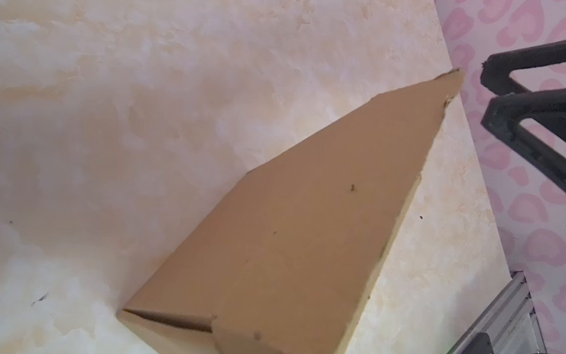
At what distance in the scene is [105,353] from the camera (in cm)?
21.8

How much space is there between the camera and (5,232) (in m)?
0.207

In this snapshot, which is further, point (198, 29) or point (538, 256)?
point (538, 256)

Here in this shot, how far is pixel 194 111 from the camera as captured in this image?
0.987 feet

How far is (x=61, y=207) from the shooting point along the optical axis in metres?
0.227

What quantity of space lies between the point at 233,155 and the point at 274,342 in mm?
234

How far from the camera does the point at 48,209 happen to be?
0.222 m

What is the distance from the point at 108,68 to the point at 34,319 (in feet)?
0.556

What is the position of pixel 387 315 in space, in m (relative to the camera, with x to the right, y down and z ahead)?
(0.124, 0.154, 0.384)

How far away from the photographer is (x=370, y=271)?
0.312 ft

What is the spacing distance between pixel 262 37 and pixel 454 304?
0.427m

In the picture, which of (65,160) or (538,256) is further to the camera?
(538,256)

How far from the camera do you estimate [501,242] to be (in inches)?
26.48

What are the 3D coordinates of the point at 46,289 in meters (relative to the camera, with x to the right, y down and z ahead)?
(-0.146, 0.066, 0.210)

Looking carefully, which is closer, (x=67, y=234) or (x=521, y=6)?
(x=67, y=234)

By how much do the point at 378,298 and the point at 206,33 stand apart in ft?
1.045

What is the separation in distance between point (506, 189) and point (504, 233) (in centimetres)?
8.5

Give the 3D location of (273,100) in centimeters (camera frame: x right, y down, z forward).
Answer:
(-0.9, -7.3, 35.9)

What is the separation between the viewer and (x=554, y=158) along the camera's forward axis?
15.8 centimetres

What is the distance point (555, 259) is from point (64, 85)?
0.785 m

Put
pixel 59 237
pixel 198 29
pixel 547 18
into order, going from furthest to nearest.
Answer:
pixel 547 18
pixel 198 29
pixel 59 237

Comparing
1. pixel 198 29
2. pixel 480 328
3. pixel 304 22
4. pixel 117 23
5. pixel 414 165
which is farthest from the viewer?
pixel 480 328

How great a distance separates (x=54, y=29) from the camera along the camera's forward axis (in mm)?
253
